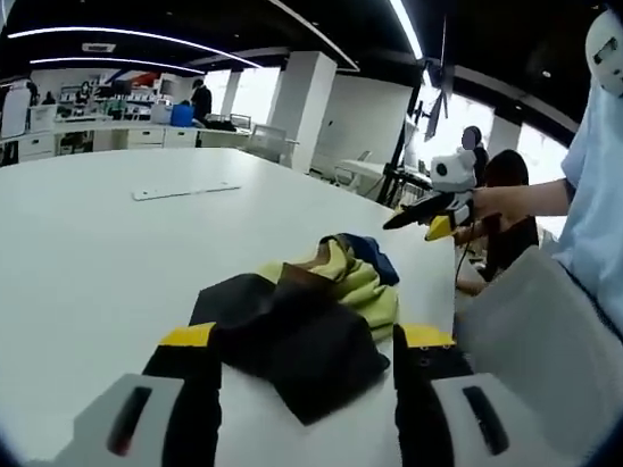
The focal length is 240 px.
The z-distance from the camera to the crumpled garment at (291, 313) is 19.5 cm.
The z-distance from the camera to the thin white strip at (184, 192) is 48.6 cm.
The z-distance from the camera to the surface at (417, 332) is 9.5 cm.
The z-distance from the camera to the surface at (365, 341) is 20.1 cm.
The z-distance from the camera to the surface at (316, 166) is 517.6 cm.
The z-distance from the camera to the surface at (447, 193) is 37.2 cm.
